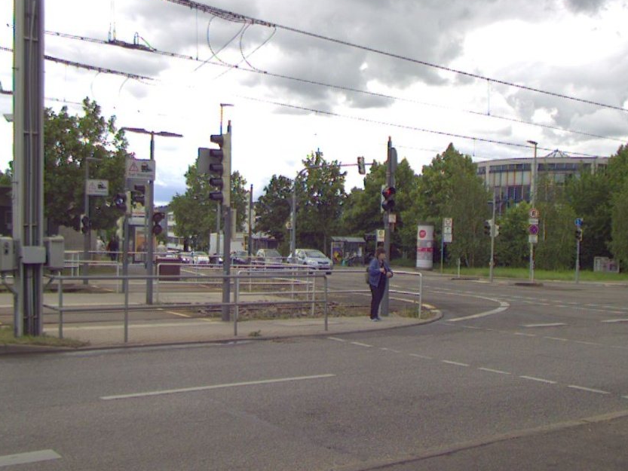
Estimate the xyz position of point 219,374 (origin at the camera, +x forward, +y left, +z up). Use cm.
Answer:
(838, 108, -153)

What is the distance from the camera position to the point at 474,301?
71.1ft

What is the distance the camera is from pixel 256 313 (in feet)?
50.9

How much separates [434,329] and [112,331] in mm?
5728

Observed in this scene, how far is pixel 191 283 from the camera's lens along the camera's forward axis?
24.6 m

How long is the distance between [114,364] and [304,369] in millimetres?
2312

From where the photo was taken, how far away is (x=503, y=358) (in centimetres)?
1026

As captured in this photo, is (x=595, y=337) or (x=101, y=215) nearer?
(x=595, y=337)

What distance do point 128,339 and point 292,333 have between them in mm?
2858

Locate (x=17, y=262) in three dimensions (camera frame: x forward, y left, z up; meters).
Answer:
(10.77, 4.42, -0.39)

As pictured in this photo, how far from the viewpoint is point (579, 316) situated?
17.3 m

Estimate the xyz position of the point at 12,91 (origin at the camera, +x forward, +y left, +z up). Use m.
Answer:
(10.78, 4.48, 2.05)

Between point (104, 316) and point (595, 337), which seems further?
point (104, 316)

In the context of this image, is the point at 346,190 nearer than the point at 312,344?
No

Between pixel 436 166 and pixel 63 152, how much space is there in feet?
161

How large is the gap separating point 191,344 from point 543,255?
50.0m

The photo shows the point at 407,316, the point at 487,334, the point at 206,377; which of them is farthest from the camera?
the point at 407,316

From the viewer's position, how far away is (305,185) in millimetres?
76813

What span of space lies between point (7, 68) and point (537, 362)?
335 inches

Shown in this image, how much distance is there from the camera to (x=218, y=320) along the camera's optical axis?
13803 millimetres

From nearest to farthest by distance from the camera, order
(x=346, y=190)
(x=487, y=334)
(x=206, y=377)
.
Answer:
(x=206, y=377)
(x=487, y=334)
(x=346, y=190)

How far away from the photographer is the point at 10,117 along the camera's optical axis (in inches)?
427

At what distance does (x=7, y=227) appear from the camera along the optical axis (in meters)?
10.8
